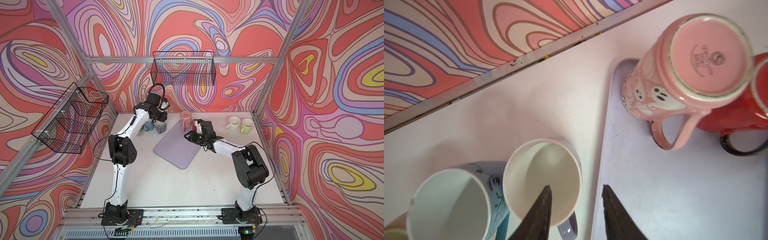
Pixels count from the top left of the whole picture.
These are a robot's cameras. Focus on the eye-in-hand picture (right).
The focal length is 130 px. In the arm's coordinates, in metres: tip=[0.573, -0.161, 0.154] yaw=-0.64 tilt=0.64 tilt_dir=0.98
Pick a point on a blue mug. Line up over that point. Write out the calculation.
Blue mug: at (450, 203)
Spot straight below the gripper: (577, 177)
Error right in the picture ~ -0.152 m
Error up in the picture ~ -0.031 m
Picture right, in the arm's axes = (cos(yaw), sin(yaw)) = (cos(-0.64), sin(-0.64)) = (0.802, -0.597)
Picture up, in the arm's axes = (-sin(yaw), cos(yaw)) = (0.597, 0.802)
Move = error right * picture right + error up * picture up = -0.152 * (0.802, -0.597) + (-0.031) * (0.597, 0.802) = (-0.140, 0.066) m
New position = tip + move = (0.573, -0.161) + (-0.140, 0.066) = (0.433, -0.095) m
Distance to move = sqrt((-0.140)**2 + 0.066**2) = 0.155 m
Lined up before moving (within 0.02 m)? 0.155 >= 0.02, so no
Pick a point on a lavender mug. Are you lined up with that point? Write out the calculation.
Lavender mug: at (542, 164)
Spot straight below the gripper: (577, 177)
Error right in the picture ~ -0.062 m
Error up in the picture ~ 0.001 m
Picture right, in the arm's axes = (cos(yaw), sin(yaw)) = (cos(-0.64), sin(-0.64)) = (0.802, -0.597)
Picture up, in the arm's axes = (-sin(yaw), cos(yaw)) = (0.597, 0.802)
Move = error right * picture right + error up * picture up = -0.062 * (0.802, -0.597) + 0.001 * (0.597, 0.802) = (-0.049, 0.038) m
New position = tip + move = (0.573, -0.161) + (-0.049, 0.038) = (0.524, -0.123) m
Distance to move = sqrt((-0.049)**2 + 0.038**2) = 0.062 m
Lined up (within 0.02 m)? 0.062 >= 0.02, so no
